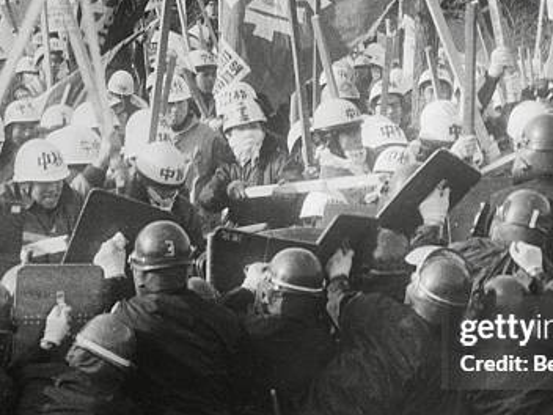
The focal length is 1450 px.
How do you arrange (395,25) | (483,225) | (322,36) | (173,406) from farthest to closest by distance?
(395,25) → (322,36) → (483,225) → (173,406)

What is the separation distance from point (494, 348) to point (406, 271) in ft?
2.24

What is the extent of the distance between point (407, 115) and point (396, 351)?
5432mm

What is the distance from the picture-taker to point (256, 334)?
6819 mm

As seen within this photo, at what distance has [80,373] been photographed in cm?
637

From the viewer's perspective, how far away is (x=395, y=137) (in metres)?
9.76

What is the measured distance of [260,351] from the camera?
6.83m

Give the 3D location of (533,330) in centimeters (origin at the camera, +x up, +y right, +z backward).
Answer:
(-59, 123, -689)

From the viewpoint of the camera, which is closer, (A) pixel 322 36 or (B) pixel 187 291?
(B) pixel 187 291

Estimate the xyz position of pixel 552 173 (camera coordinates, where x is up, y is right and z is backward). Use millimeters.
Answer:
(186, 1512, -7914)

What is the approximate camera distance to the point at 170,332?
6.59m

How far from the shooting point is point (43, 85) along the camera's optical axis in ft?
40.4

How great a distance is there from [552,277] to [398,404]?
111cm

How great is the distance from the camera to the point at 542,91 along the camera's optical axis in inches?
362

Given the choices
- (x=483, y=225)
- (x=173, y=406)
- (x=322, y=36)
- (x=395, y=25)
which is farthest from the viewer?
(x=395, y=25)

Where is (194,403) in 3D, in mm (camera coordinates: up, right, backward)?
(-894, -377, -6658)

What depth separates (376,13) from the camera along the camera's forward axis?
10.7 metres

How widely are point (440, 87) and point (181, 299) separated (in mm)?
4701

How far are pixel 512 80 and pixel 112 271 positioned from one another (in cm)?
529

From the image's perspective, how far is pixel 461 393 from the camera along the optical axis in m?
6.82

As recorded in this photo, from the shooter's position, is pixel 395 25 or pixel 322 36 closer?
pixel 322 36

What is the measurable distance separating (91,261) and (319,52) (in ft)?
12.5

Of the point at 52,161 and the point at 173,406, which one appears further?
the point at 52,161
